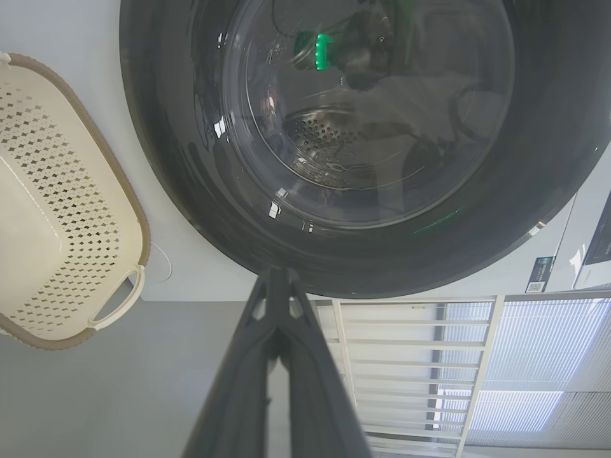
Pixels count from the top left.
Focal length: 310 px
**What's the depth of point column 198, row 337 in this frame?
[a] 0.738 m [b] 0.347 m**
a

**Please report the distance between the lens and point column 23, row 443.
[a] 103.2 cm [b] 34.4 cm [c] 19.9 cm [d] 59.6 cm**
b

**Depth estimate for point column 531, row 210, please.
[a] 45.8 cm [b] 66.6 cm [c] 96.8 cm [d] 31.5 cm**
d

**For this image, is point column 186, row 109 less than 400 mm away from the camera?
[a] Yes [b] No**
a

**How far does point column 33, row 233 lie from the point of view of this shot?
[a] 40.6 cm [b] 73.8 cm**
a

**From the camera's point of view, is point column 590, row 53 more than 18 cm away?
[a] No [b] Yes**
b

